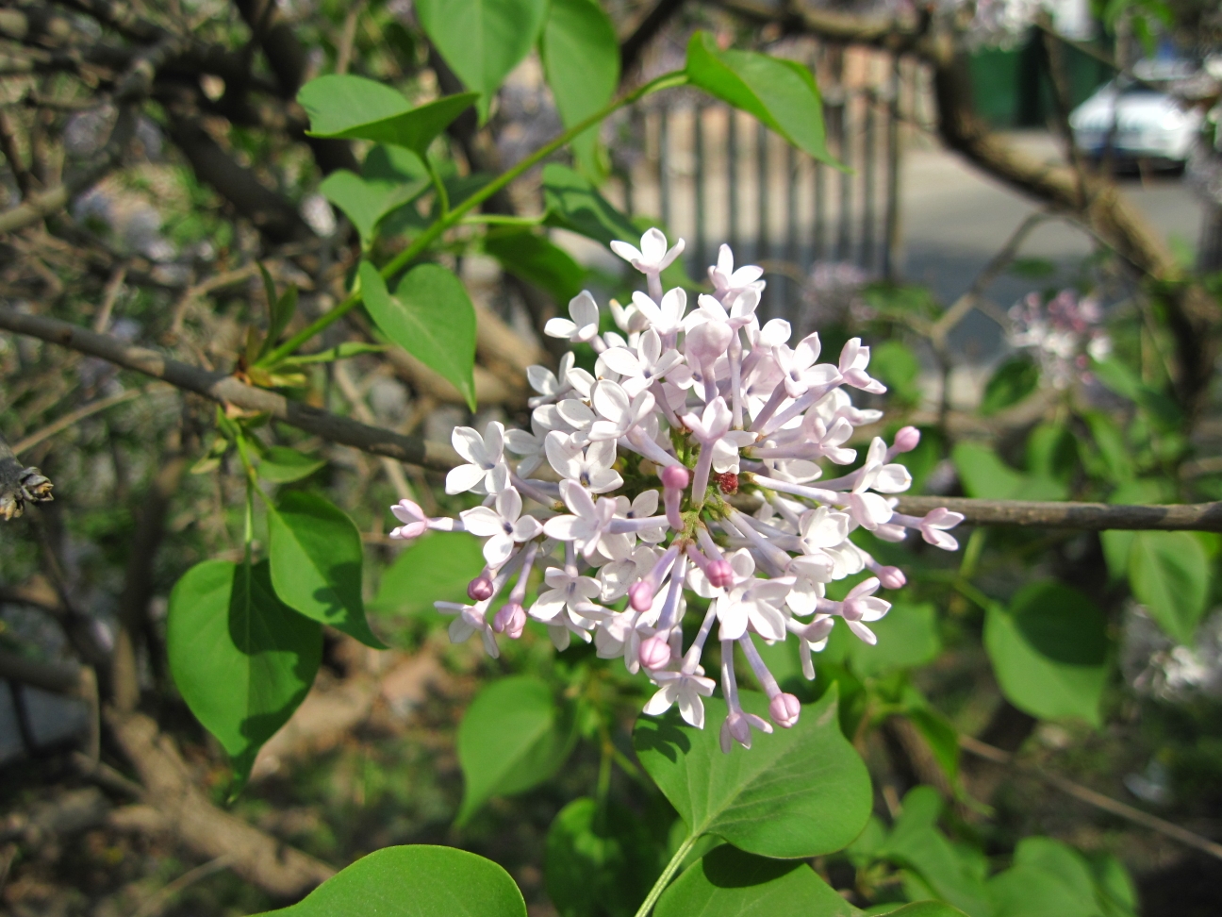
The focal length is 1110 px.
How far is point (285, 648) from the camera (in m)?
0.172
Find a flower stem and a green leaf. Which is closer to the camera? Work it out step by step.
Flower stem: pixel (462, 209), depth ≈ 18.4 cm
Green leaf: pixel (760, 779), depth ≈ 16.1 cm
Compare the depths: 16.1 < 18.4
Closer: green leaf
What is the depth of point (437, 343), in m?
0.176
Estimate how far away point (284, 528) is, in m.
0.173
